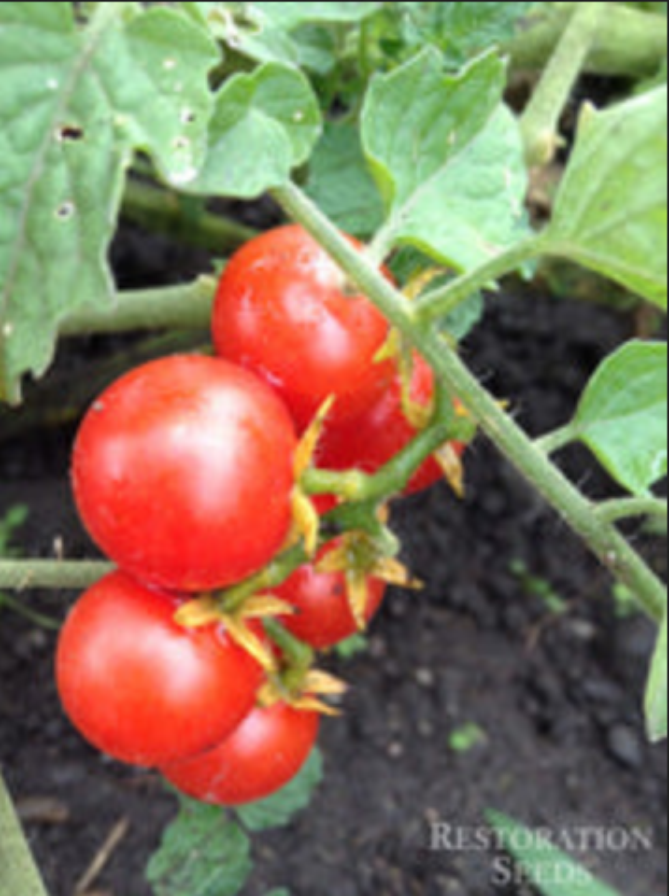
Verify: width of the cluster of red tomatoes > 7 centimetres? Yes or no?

No

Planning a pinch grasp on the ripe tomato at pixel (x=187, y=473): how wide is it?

2.7 centimetres

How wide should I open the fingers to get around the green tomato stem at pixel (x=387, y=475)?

0.3 centimetres

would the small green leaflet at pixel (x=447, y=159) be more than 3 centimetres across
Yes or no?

No

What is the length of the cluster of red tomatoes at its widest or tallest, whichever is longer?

6.9 centimetres

